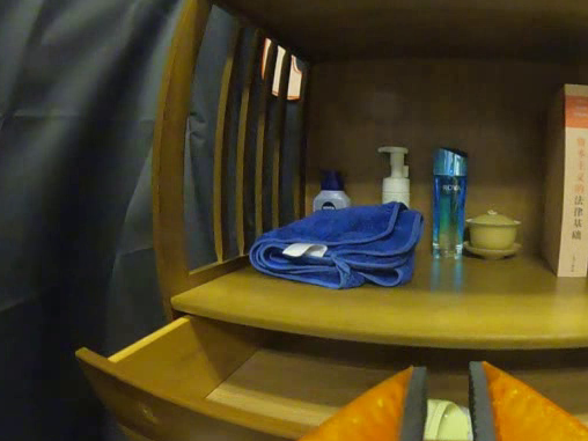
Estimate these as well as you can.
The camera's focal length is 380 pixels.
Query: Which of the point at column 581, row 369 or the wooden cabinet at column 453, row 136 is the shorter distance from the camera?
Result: the point at column 581, row 369
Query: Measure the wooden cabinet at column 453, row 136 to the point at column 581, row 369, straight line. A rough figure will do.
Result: 463 mm
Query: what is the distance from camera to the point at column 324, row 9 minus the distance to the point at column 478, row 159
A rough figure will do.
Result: -142 mm
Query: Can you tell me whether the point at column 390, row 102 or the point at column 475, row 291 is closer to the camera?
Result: the point at column 475, row 291
